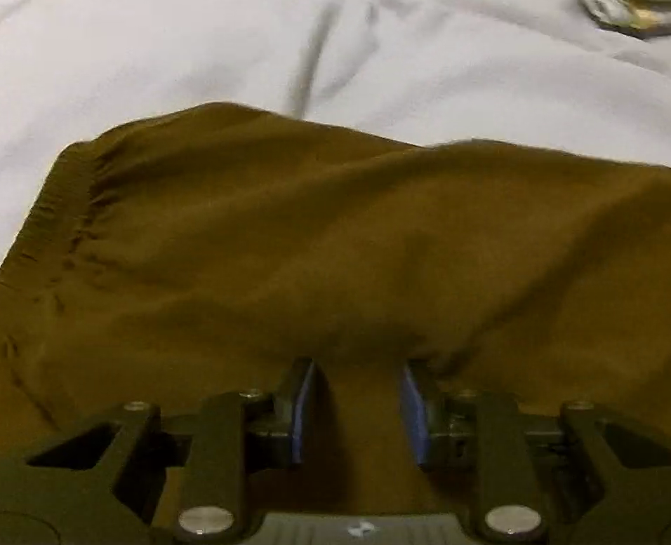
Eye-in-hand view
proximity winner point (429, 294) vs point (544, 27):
Point (429, 294)
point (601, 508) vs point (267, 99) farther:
Point (267, 99)
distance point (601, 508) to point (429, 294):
3.9 inches
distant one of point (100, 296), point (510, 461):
Point (100, 296)
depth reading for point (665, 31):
10.2 inches
